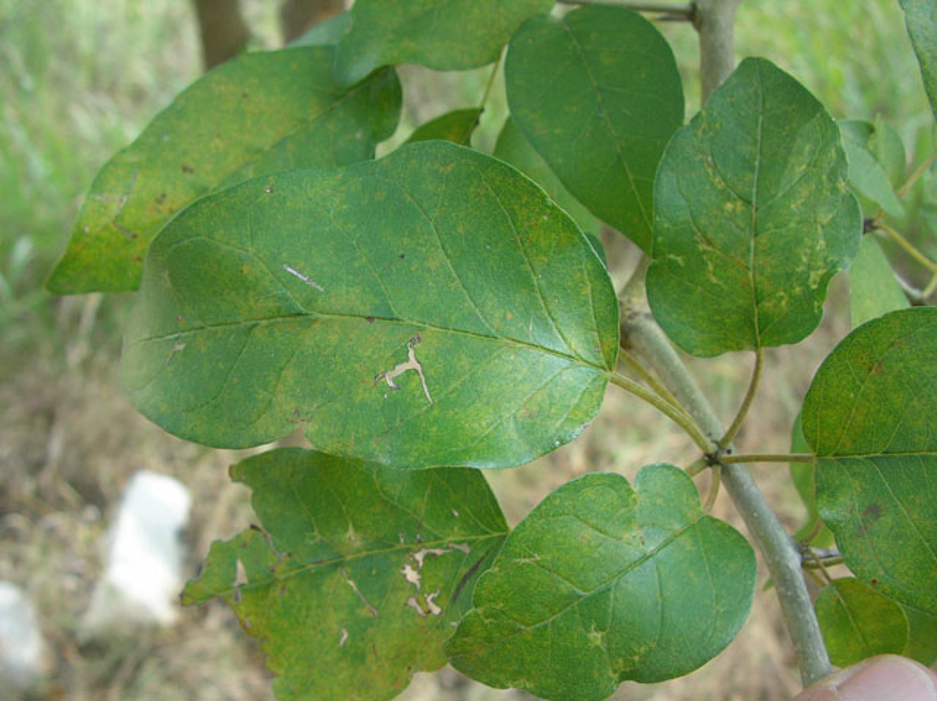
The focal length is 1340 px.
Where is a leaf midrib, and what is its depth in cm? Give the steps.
Position in the image: (371, 316)
Edge pixels: (138, 338), (608, 369)
Size in the image = sqrt((608 - 138)^2 + (369 - 338)^2) = 471 px
True size ≈ 7.4 cm
Depth = focal length * true size / size in the image = 1340 * 7.4 / 471 = 21.1 cm
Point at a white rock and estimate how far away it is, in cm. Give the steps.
Position in the image: (142, 556)
Edge pixels: (123, 628), (166, 476)
Size in the image = sqrt((166 - 123)^2 + (628 - 476)^2) = 158 px
True size ≈ 8.5 cm
Depth = focal length * true size / size in the image = 1340 * 8.5 / 158 = 72.1 cm
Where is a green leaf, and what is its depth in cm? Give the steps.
Position in the image: (378, 316)
Edge pixels: (132, 321), (615, 312)
Size in the image = sqrt((615 - 132)^2 + (321 - 312)^2) = 483 px
True size ≈ 7.6 cm
Depth = focal length * true size / size in the image = 1340 * 7.6 / 483 = 21.1 cm
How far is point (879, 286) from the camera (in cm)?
25.7
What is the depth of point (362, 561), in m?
0.25
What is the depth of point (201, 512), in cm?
77.6
